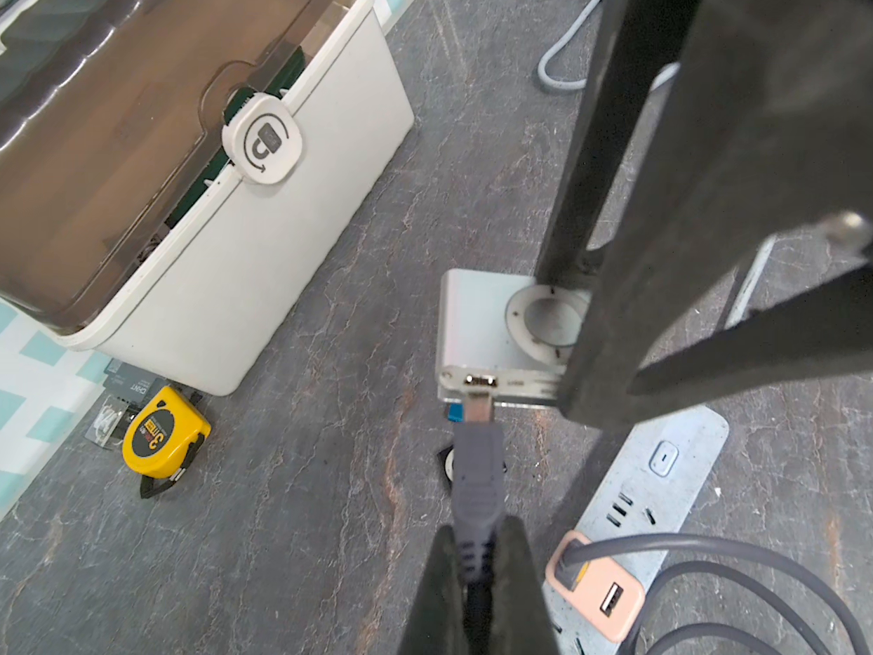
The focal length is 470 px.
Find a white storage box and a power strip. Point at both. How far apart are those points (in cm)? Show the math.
White storage box: pixel (194, 314), depth ≈ 32.8 cm
Power strip: pixel (638, 504), depth ≈ 26.0 cm
Gap across the image ≈ 30.1 cm
Depth gap = 32.8 - 26.0 = 6.8 cm
Total distance = sqrt(gap across the image^2 + depth gap^2) = sqrt(30.1^2 + 6.8^2) = 30.9 cm
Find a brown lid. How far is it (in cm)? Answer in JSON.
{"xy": [21, 168], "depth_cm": 23.6}
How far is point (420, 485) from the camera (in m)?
0.32
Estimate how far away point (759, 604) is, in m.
0.25
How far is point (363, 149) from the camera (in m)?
0.43
